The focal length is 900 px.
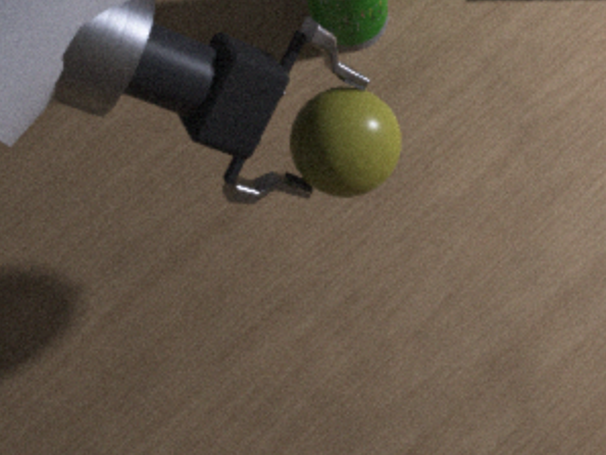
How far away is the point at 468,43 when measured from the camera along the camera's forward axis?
79.8cm

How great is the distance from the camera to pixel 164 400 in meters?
0.769

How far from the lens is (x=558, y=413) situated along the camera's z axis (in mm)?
727

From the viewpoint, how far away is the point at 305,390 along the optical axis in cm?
75.7

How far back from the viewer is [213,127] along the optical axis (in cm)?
54.9

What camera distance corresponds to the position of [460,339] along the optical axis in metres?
0.749

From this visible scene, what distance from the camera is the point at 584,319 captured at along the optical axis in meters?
0.739

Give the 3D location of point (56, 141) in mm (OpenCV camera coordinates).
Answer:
(-215, -77, 826)

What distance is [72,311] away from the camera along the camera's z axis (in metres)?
0.793

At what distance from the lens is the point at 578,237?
0.752m
